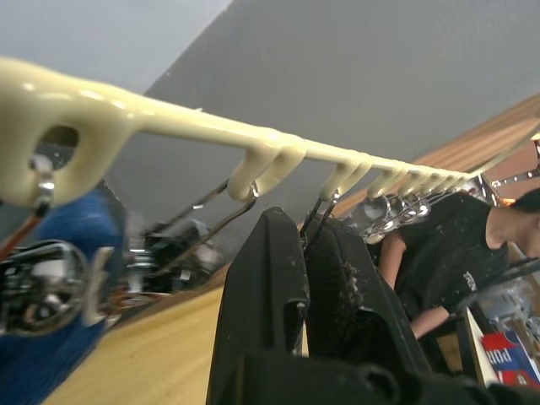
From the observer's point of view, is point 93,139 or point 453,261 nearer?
point 93,139

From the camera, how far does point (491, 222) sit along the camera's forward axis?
1.052 m

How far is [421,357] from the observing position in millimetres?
60

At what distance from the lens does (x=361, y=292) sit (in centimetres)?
6.3

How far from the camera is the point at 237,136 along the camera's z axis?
6.8 centimetres

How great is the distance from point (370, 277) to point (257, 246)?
25mm

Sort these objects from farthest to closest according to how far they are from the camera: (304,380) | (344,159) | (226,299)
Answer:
(344,159), (226,299), (304,380)

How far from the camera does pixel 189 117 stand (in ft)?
0.205

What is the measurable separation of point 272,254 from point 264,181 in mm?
22

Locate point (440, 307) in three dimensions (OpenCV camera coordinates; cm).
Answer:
(60.4, 37.3, 116.7)

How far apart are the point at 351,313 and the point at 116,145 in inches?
2.09

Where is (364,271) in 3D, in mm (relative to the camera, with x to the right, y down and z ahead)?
(20, 14, 69)

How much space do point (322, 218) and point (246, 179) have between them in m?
0.022

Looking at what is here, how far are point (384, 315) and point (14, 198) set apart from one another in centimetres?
7.4

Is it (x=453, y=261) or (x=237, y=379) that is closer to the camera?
(x=237, y=379)

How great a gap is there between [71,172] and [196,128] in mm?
26

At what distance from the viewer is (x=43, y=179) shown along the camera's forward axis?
0.064 metres

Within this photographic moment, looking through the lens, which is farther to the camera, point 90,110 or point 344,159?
point 344,159

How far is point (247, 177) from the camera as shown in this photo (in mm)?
81

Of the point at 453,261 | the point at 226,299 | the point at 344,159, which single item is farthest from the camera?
the point at 453,261

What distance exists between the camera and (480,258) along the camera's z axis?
3.643 ft

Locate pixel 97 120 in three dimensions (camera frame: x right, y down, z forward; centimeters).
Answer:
(-2.9, -1.4, 5.5)

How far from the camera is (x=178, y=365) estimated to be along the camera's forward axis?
0.991 feet
